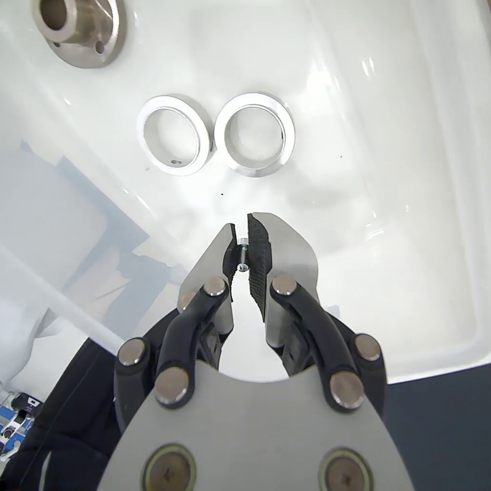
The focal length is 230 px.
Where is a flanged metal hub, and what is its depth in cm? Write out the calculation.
Pixel: (79, 20)
Opposite edges: (36, 26), (127, 26)
Apparent size = 127 - 36 = 91 px
True size: about 4.6 cm
Depth = focal length * true size / apparent size = 230 * 4.6 / 91 = 11.6 cm
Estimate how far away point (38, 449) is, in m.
0.506
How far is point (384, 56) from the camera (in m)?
0.118
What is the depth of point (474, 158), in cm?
13.8
